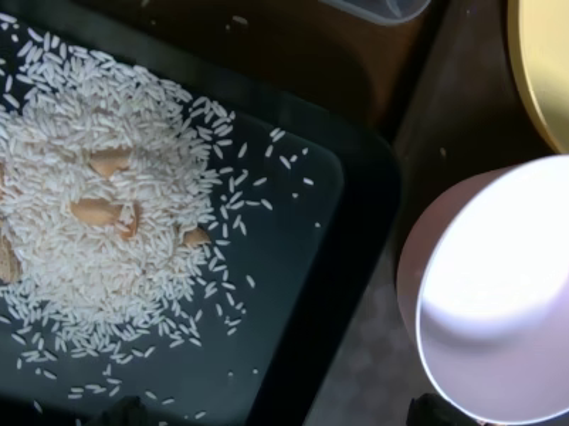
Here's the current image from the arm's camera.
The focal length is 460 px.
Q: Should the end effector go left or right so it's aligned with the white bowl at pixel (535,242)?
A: right
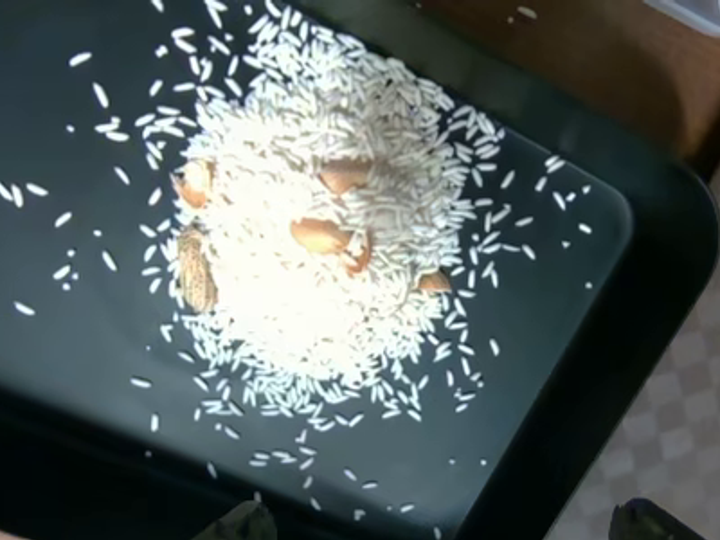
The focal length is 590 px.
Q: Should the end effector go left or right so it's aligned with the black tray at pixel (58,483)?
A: left
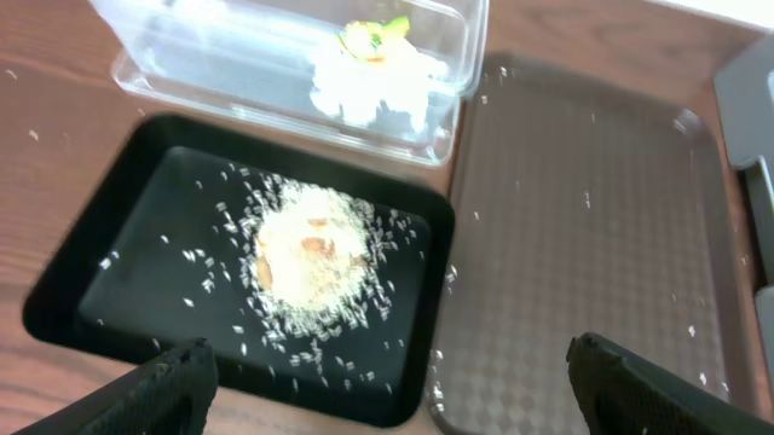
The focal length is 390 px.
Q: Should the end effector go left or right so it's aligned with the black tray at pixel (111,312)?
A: left
